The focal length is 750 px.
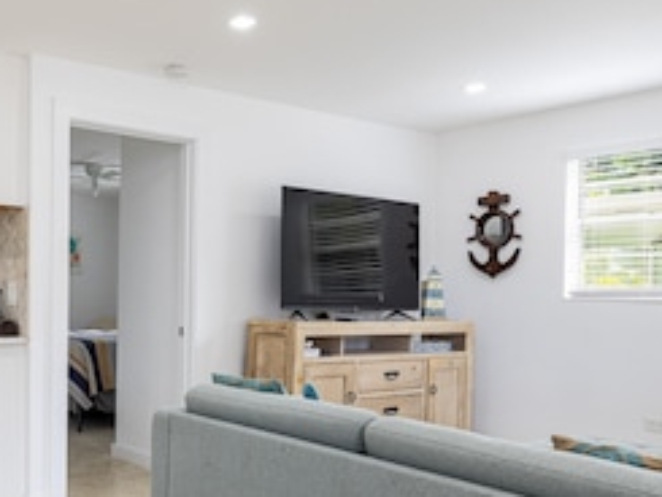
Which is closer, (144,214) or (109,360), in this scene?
(144,214)

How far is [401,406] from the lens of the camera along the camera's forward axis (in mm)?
4926

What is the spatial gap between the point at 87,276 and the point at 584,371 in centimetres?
514

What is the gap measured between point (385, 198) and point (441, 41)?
5.92 ft

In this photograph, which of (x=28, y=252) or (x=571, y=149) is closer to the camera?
(x=28, y=252)

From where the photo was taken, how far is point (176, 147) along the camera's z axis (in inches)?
186

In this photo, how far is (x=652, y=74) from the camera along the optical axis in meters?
4.70

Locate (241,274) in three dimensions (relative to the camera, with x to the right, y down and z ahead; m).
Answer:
(-0.57, 0.16, 4.68)

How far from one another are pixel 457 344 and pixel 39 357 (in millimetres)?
3039

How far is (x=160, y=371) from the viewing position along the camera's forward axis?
4619mm

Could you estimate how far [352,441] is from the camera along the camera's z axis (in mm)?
2316

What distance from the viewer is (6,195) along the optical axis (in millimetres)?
3616

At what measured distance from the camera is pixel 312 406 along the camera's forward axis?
251 cm

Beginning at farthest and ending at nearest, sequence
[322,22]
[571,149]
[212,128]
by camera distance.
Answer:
[571,149]
[212,128]
[322,22]

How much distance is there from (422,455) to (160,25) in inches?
90.5

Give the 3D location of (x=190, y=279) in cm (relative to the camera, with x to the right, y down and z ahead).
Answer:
(-85, 19, 441)

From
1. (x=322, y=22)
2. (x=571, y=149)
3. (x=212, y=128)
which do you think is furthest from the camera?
(x=571, y=149)

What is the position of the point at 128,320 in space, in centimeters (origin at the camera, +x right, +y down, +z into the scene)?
(-140, 49, 499)

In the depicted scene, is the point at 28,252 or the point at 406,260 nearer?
the point at 28,252

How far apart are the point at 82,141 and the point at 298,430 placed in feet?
13.8

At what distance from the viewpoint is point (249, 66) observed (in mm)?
4144

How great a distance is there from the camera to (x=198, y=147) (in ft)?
14.6

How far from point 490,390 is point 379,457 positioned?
3531mm
